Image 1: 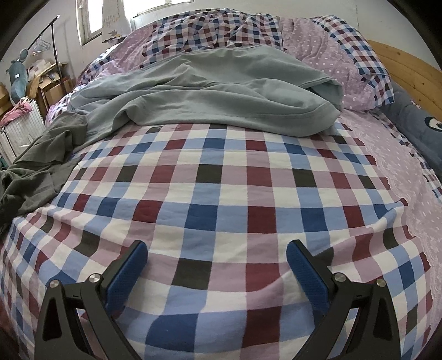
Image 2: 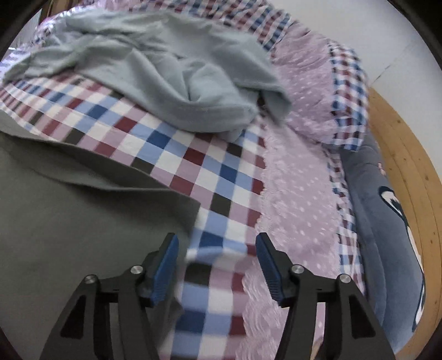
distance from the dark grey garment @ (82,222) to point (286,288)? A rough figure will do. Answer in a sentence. From the dark grey garment @ (82,222) to point (286,288) it is 152 millimetres.
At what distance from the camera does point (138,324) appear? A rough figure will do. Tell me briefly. From the lens, point (138,324) is about 43 millimetres away.
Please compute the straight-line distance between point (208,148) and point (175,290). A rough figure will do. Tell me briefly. The distance separating point (208,148) and point (175,290) is roughly 177 millimetres.
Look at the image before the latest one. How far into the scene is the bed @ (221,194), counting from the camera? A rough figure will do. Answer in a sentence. The z-distance from the camera to the bed @ (221,194) is 154 millimetres.
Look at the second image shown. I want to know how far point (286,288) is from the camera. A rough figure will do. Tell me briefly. The distance from the camera to point (286,288) is 65 millimetres.
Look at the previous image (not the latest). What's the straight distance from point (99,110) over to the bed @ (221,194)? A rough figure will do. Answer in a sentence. As the crow flies, point (99,110) to the bed @ (221,194) is 367 millimetres.
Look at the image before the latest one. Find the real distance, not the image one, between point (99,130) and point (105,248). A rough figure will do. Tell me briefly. distance from point (99,130) to point (105,248) is roughly 284 millimetres
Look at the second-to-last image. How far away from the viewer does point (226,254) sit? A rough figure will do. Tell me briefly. The scene depth at point (226,254) is 119 millimetres.
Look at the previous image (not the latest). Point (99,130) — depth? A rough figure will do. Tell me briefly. The z-distance from the camera to point (99,130) is 277 millimetres.
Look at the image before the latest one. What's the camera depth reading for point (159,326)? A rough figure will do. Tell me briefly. The range from the camera to point (159,326) is 71 millimetres.
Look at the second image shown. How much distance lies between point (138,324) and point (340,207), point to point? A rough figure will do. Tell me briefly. From point (138,324) to point (340,207) it is 452 millimetres.
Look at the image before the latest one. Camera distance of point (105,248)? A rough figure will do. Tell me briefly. The camera's distance to point (105,248) comes out to 116 millimetres.
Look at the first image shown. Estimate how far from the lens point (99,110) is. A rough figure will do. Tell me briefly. Looking through the camera, point (99,110) is about 290 millimetres away.
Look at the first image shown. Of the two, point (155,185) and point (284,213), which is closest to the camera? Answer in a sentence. For point (155,185) versus point (284,213), closer to the camera is point (284,213).
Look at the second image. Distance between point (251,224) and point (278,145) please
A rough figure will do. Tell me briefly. As the crow flies, point (251,224) to point (278,145) is 184 millimetres.
